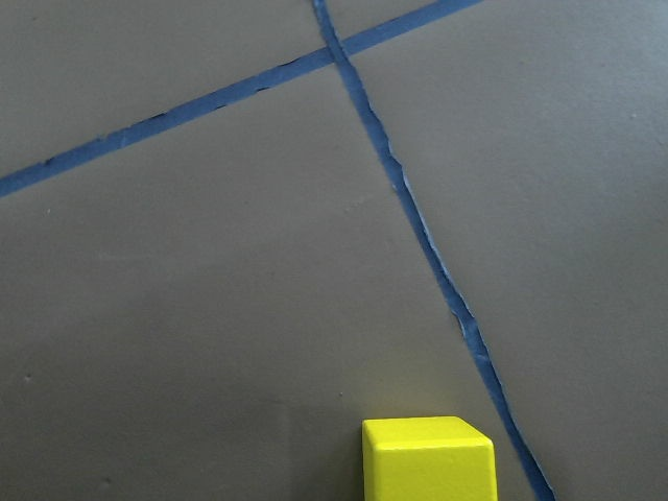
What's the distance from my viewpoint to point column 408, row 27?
~0.268 m
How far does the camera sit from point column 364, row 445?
~0.229 m
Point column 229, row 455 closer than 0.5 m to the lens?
yes
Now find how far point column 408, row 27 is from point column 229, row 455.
~0.245 m
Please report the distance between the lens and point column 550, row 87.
~0.267 m
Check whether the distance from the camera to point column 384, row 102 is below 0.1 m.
no
